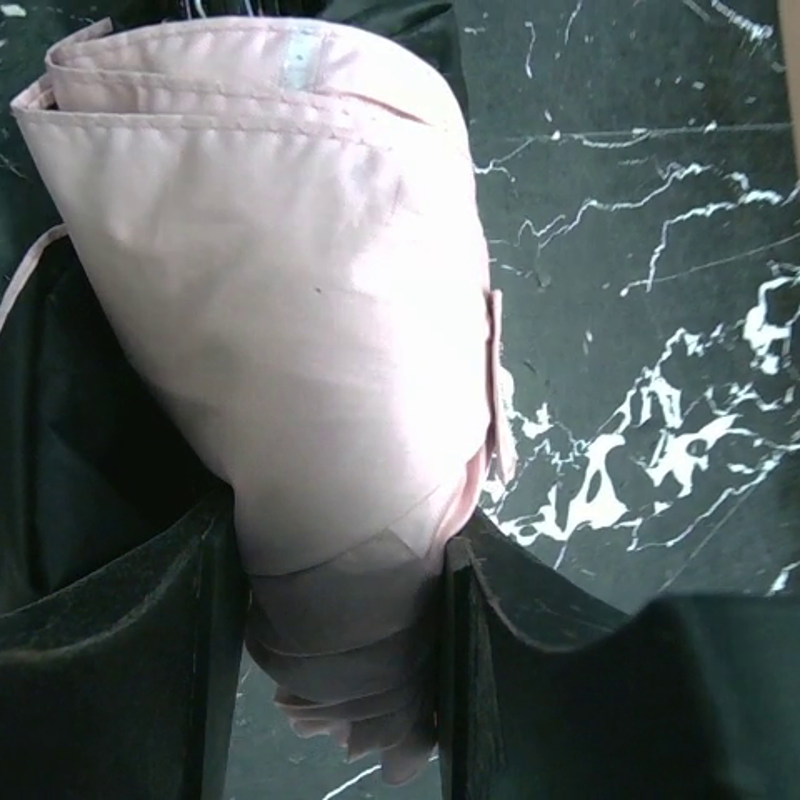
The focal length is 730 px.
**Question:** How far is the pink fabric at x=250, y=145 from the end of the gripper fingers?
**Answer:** It's 77mm.

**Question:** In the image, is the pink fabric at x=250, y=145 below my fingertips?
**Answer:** No.

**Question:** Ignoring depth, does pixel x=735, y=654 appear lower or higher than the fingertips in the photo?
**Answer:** Pixel x=735, y=654 is lower in the photo.

